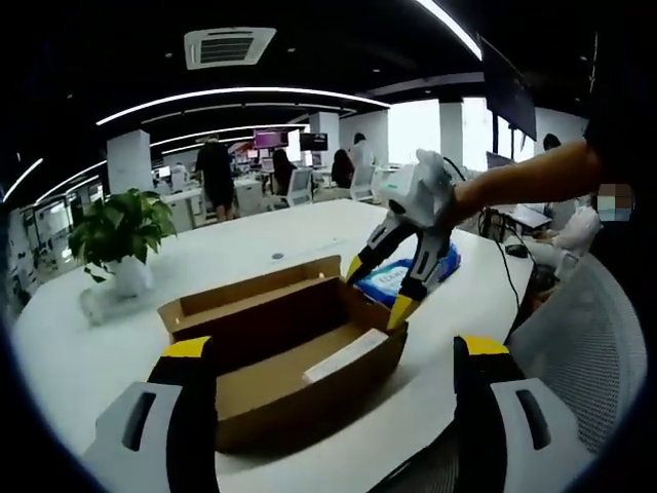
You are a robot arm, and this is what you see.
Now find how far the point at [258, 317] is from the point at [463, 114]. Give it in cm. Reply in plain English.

They're about 550 centimetres apart.

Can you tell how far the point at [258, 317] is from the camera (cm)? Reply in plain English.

Close to 29 centimetres.

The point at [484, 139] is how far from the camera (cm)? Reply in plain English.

Somewhere near 353 centimetres.

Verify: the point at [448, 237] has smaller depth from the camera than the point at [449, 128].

yes

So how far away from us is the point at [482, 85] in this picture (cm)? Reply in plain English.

It's roughly 272 centimetres from the lens.

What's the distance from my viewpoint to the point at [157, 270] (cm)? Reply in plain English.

About 56 centimetres from the camera.

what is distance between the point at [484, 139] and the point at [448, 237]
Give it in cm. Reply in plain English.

Straight line: 509 centimetres.

